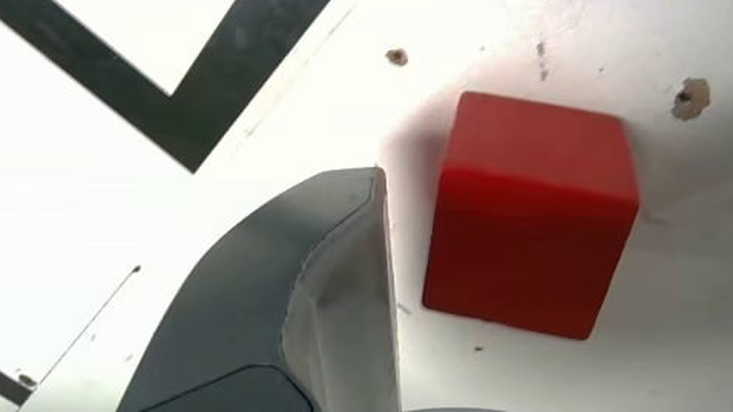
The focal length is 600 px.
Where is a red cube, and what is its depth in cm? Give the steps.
Location: (531, 212)
Opposite edges: (437, 196), (629, 235)
Size in the image = √((629 - 437)² + (235 - 196)²) = 196 px
Real size ≈ 3.7 cm
Distance = focal length · real size / size in the image = 600 · 3.7 / 196 = 11.3 cm
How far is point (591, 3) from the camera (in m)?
0.133
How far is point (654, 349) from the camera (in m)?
0.185
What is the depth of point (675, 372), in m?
0.189
